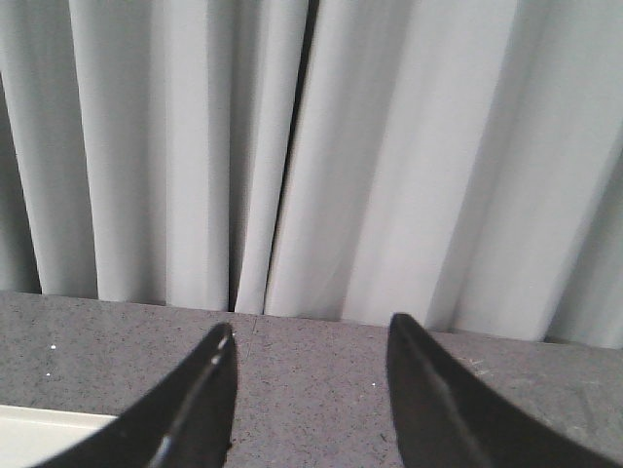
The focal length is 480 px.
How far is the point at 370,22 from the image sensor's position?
52.9 cm

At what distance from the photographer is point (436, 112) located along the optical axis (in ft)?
1.882

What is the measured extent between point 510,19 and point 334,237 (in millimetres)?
331

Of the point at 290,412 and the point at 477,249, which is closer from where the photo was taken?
the point at 290,412

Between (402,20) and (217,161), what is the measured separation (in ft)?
0.881

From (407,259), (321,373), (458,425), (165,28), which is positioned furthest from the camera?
(407,259)

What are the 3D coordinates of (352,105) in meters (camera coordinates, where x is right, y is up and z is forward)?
(0.053, 0.139, 0.572)

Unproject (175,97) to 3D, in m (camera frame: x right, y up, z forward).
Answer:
(-0.156, 0.146, 0.566)

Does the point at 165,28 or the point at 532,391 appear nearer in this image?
the point at 165,28

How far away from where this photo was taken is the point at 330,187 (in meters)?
0.617

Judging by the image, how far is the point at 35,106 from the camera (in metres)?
0.589

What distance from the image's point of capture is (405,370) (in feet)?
0.311

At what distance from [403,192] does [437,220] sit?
58 millimetres

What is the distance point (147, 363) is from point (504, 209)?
502 millimetres

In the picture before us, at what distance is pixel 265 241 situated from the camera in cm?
64.2

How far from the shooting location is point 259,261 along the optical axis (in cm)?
65.8

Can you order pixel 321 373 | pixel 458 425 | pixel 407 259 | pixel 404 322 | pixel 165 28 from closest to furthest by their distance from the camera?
pixel 458 425 < pixel 404 322 < pixel 165 28 < pixel 321 373 < pixel 407 259

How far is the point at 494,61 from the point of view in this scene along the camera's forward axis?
0.528m

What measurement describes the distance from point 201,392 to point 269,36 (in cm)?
49.7

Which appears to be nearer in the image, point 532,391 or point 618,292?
point 532,391

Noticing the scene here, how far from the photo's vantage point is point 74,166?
64.1 cm

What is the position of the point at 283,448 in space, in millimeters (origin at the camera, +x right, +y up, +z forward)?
(-26, -238, 508)

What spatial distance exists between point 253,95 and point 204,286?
0.277m
